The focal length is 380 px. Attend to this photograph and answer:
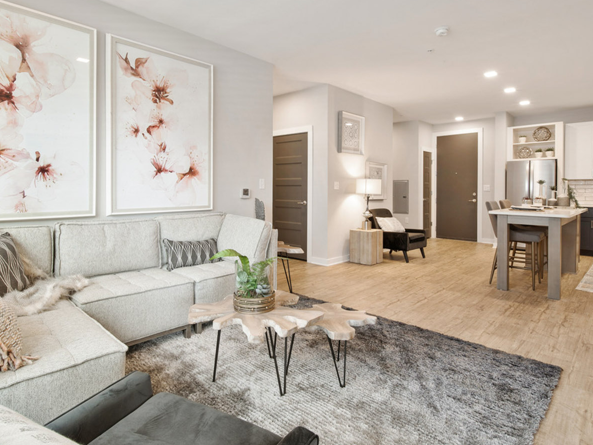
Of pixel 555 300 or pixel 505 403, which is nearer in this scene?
pixel 505 403

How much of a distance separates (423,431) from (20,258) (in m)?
2.71

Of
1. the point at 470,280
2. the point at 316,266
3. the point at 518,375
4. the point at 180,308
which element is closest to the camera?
the point at 518,375

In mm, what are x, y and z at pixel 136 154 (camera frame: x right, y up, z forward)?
(-1426, 618, 3385)

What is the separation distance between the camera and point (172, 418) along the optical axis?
124 cm

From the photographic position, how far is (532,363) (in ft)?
8.22

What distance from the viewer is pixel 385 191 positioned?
6.89 m

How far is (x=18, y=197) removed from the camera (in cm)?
278

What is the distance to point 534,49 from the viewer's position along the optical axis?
402 cm

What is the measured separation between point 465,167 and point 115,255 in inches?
286

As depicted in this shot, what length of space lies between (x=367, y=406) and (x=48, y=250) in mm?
2439

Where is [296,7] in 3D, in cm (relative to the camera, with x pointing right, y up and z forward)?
(0, 184, 318)

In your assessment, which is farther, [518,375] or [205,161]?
[205,161]

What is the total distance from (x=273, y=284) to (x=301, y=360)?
1.30 meters

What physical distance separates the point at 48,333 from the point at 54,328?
0.07 metres

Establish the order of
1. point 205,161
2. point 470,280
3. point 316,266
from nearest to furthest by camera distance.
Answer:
point 205,161 < point 470,280 < point 316,266

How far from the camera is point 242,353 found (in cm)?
264

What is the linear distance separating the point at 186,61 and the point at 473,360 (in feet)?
11.7

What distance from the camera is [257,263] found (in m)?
2.20

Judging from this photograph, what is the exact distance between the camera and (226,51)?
13.5 feet

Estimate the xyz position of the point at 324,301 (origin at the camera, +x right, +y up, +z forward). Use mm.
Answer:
(276, -762, 3789)

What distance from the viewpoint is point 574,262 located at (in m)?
5.19

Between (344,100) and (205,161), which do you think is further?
(344,100)
